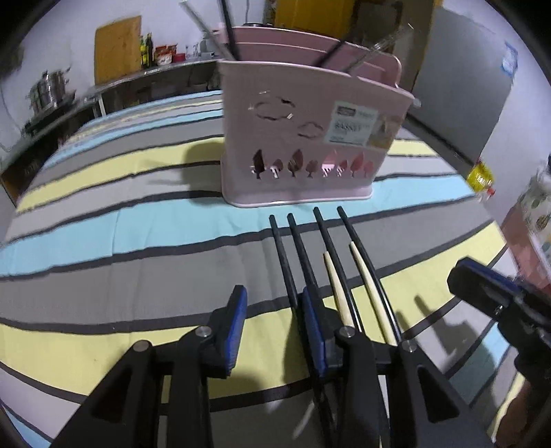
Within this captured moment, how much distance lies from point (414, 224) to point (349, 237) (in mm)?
83

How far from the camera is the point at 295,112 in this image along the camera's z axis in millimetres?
114

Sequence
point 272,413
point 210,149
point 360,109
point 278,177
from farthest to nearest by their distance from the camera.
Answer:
point 210,149 → point 278,177 → point 360,109 → point 272,413

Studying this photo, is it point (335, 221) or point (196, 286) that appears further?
point (335, 221)

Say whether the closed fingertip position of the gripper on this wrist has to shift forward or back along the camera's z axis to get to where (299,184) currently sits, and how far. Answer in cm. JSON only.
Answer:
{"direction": "forward", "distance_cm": 3.4}

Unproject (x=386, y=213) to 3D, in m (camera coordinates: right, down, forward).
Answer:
(0.107, -0.022, 0.178)

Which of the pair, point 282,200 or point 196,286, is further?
point 282,200

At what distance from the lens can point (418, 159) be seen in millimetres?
259

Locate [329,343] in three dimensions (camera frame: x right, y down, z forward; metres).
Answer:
(0.022, 0.042, 0.073)

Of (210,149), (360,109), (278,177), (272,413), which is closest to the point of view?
(272,413)

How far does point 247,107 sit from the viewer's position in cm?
10.7

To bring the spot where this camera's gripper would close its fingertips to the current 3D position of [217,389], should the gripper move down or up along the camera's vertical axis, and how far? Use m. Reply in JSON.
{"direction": "down", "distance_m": 0.046}

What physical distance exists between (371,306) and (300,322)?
51 mm

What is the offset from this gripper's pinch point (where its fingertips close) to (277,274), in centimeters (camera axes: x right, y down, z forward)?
(0.3, -1.1, 0.2)

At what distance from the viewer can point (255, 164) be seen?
0.470 feet

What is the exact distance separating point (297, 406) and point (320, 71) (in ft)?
0.608

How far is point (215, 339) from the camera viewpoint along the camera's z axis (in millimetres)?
75

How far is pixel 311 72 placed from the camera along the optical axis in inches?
3.61

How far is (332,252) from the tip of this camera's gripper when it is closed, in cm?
5.0

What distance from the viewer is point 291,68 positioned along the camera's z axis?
88 millimetres

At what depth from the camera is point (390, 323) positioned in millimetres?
117

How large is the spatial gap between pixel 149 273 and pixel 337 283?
12.4 cm

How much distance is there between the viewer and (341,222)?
165 millimetres

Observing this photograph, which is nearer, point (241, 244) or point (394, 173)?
point (241, 244)

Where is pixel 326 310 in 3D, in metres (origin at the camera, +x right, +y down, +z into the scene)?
(0.025, 0.035, 0.093)

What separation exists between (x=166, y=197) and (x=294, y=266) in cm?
12.0

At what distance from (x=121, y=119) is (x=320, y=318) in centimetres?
46.5
